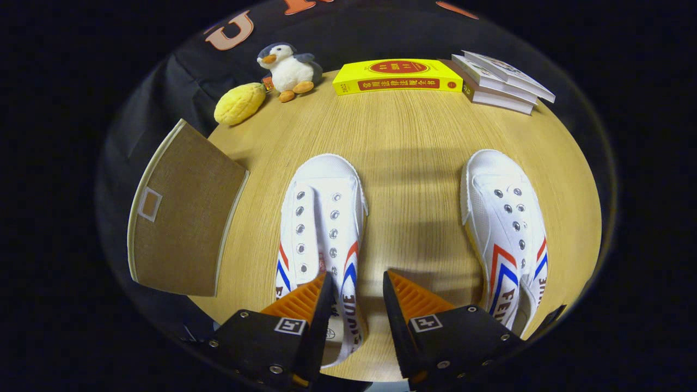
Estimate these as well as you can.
[request] The surface at (377, 171) is how far from the camera?
[reply] 21.1 centimetres
[request] How do the yellow plush fruit at pixel (239, 103) and the wooden table at pixel (414, 141) compare, which is closer to the camera?
[reply] The wooden table
[request] hey which is further back, the thick yellow book at pixel (397, 76) or the surface at (211, 190)
[reply] The thick yellow book at pixel (397, 76)
[request] hey which is further back, the surface at (230, 186) or the surface at (266, 124)
[reply] The surface at (266, 124)
